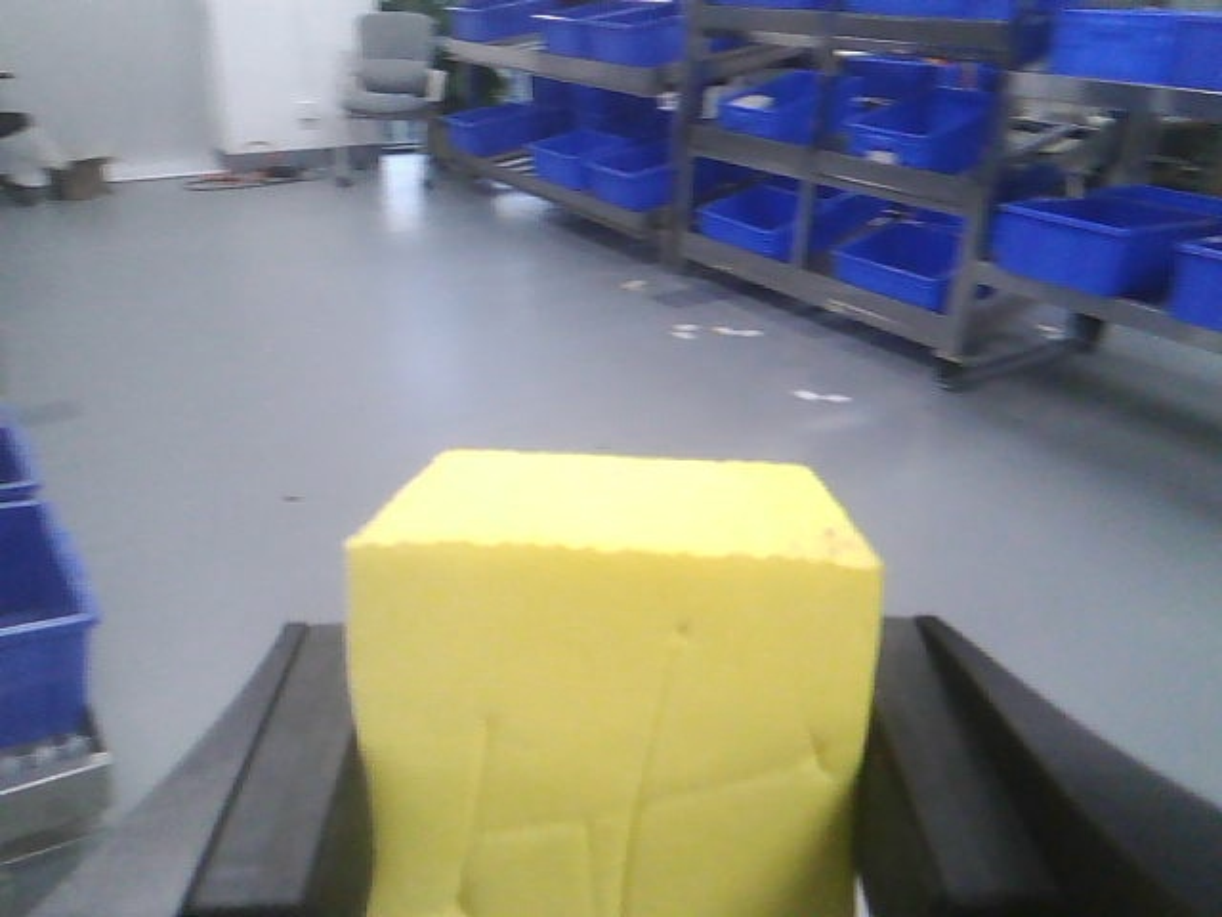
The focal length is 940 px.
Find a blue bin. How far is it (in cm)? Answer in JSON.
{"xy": [1104, 247], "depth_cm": 209.4}
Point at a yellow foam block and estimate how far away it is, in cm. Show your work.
Pixel: (613, 654)
Opposite edges: (352, 683), (871, 683)
Span in the image = 871 - 352 = 519 px
Real span ≈ 5.0 cm
Depth = focal length × real span / span in the image = 940 × 5.0 / 519 = 9.1 cm
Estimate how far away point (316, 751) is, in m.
0.088
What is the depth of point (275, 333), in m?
3.045
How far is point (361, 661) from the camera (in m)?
0.089
